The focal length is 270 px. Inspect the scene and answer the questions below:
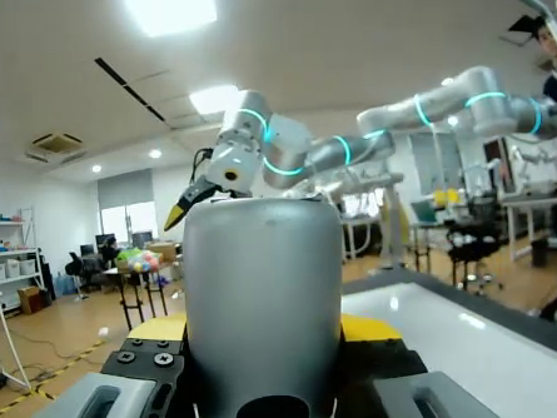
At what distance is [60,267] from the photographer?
3.750m

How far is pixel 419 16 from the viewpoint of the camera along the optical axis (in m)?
1.782

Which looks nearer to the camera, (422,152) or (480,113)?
(480,113)

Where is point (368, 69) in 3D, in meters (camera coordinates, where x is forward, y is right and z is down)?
(2.859, 1.145, -1.736)

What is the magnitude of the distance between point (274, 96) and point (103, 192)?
4194 millimetres

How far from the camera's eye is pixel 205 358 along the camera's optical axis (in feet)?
0.236

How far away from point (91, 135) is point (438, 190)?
6082 mm

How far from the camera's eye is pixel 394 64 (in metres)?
2.732

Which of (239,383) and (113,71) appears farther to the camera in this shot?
(113,71)

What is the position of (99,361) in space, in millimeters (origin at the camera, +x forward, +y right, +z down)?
(1579, -1484, 1300)

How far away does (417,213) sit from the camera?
2.429 metres

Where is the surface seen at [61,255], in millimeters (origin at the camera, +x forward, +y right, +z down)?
(3835, -4190, 955)

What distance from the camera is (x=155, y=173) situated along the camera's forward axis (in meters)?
4.975

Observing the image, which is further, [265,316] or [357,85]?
[357,85]

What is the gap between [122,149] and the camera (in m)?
3.865

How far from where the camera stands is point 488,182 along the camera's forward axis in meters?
4.014

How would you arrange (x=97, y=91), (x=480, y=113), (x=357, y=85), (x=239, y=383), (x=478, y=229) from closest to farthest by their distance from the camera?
(x=239, y=383) < (x=480, y=113) < (x=478, y=229) < (x=97, y=91) < (x=357, y=85)

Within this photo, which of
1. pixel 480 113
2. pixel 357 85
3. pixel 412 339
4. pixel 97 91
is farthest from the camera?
pixel 357 85

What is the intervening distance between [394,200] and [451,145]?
11.059 feet

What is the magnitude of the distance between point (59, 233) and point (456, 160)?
7.851 metres

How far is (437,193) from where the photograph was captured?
4.264 meters

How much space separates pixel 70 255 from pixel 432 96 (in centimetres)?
569.4

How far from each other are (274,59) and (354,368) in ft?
9.629
